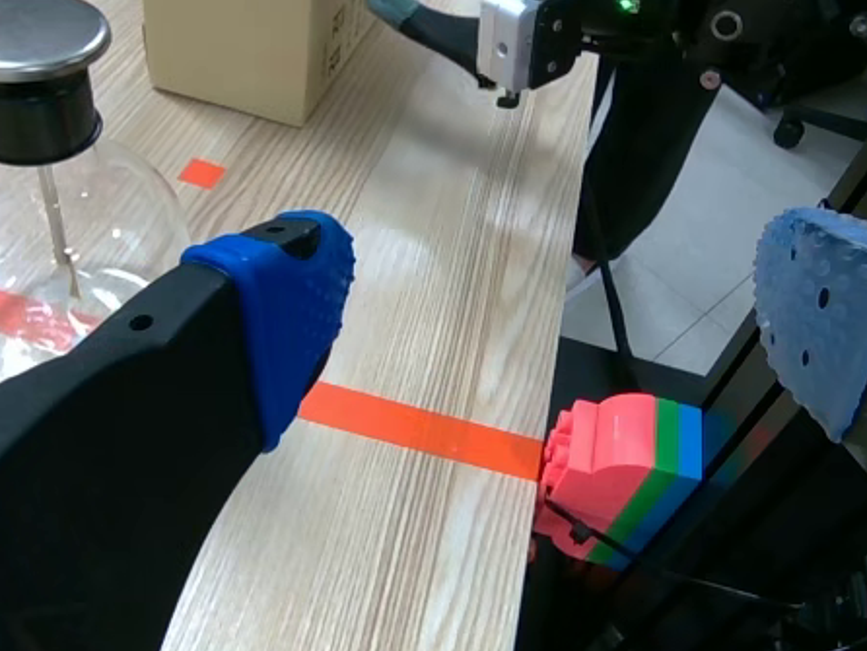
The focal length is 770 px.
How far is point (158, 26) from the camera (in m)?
0.433
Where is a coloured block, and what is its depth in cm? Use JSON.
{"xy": [624, 479], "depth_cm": 29.3}
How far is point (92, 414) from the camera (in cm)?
7.6
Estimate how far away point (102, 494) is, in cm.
7.8
